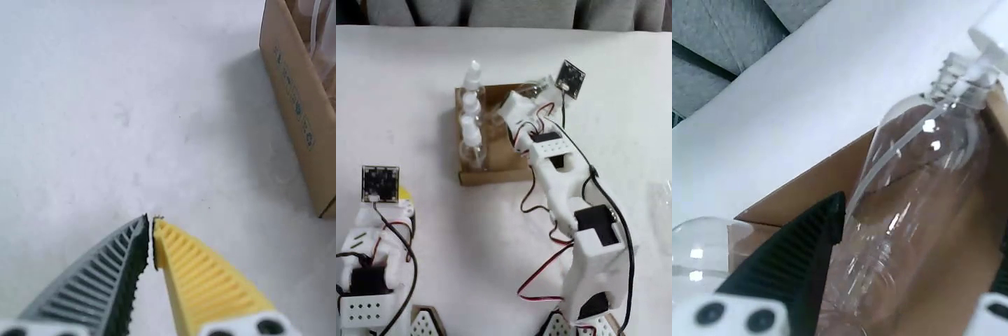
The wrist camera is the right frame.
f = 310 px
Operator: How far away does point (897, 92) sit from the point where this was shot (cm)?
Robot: about 21.5 cm
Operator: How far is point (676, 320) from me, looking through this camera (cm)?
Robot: about 7.4 cm
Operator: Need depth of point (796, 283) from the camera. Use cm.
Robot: about 9.0 cm
